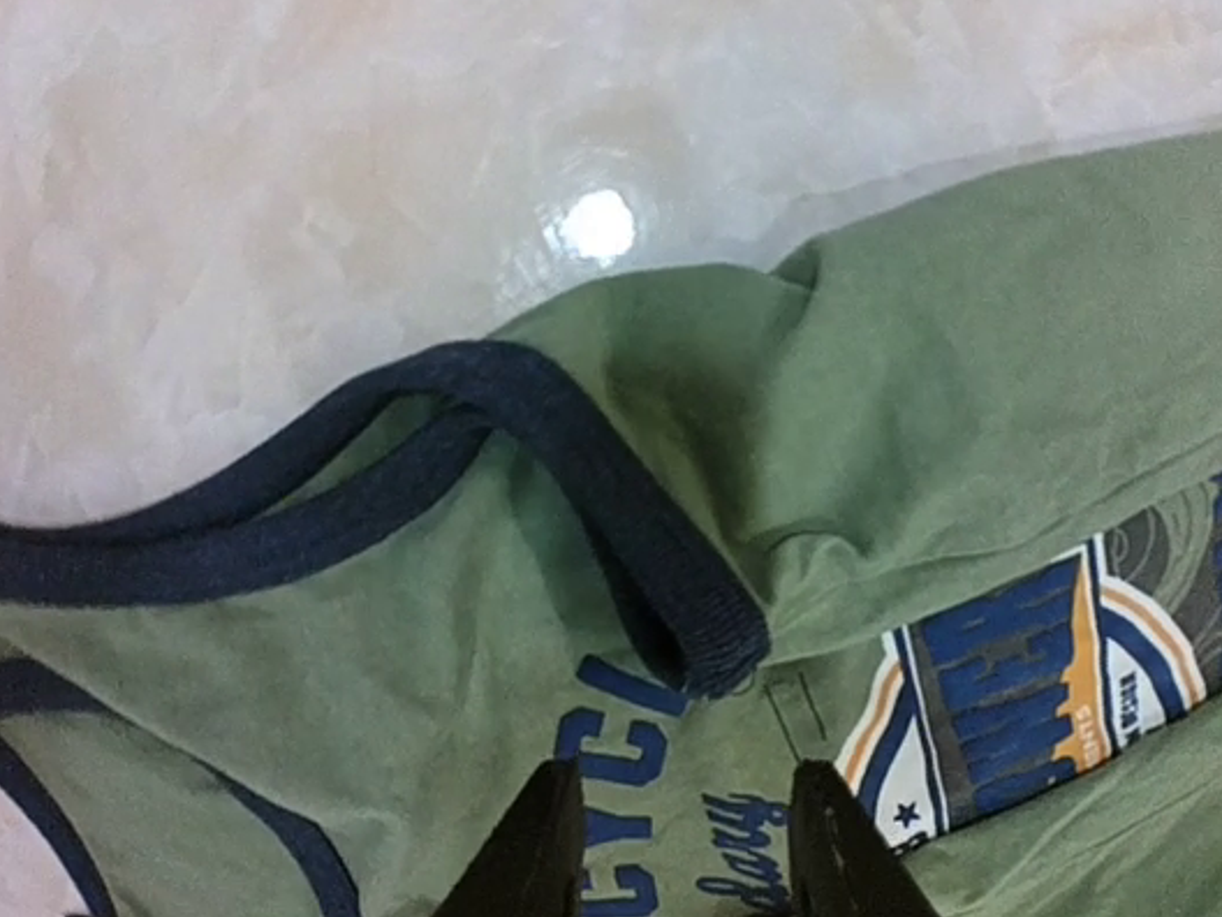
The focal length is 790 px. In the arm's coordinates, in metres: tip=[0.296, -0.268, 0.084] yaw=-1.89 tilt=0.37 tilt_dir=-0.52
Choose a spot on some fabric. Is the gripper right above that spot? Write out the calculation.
Fabric: at (970, 496)
Going straight down, the gripper lands at: (666, 651)
Offset right in the image ≈ 0.069 m
Offset up in the image ≈ 0.024 m
Image right, in the arm's axes = (cos(yaw), sin(yaw)) = (cos(-1.89), sin(-1.89)) = (-0.314, -0.949)
Image up, in the arm's axes = (-sin(yaw), cos(yaw)) = (0.949, -0.314)
Move = offset right * image right + offset up * image up = 0.069 * (-0.314, -0.949) + 0.024 * (0.949, -0.314) = (0.001, -0.073) m
Target = tip + move = (0.296, -0.268) + (0.001, -0.073) = (0.297, -0.341) m
Length of the move = sqrt(0.001^2 + (-0.073)^2) = 0.073 m
Lined up (within 0.02 m)? 0.073 >= 0.02, so no
